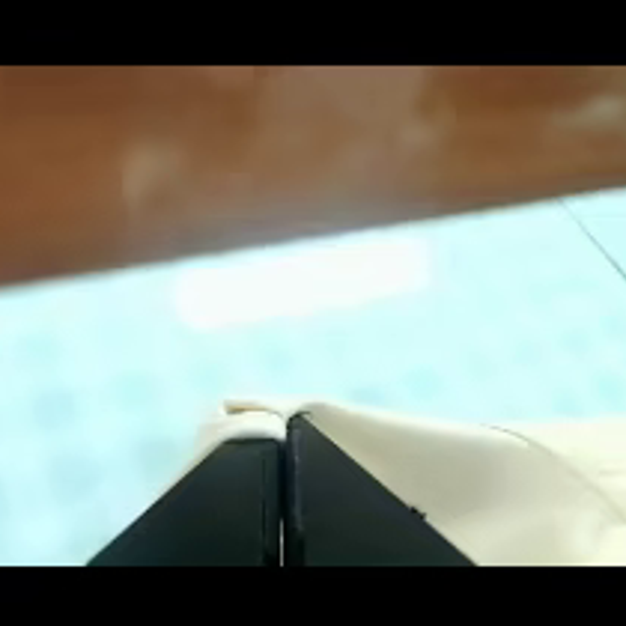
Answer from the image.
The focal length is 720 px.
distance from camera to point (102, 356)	68 cm
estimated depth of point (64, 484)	60 cm
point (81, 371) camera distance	67 cm
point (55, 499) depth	59 cm
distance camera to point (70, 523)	58 cm
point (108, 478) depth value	61 cm
